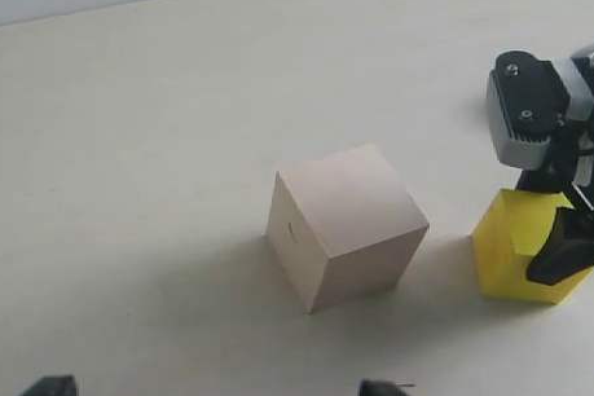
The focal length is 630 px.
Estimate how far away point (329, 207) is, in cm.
43.5
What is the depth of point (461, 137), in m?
0.587
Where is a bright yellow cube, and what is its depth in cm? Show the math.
Position in the image: (507, 249)
Edges: (527, 301), (538, 193)
Size in the image = sqrt((538 - 527)**2 + (301 - 193)**2) = 109 px
True size ~ 8.3 cm
Depth = focal length * true size / size in the image = 630 * 8.3 / 109 = 48.0 cm
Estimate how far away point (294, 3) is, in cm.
68.8
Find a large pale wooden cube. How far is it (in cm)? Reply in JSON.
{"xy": [346, 227], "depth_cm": 42.6}
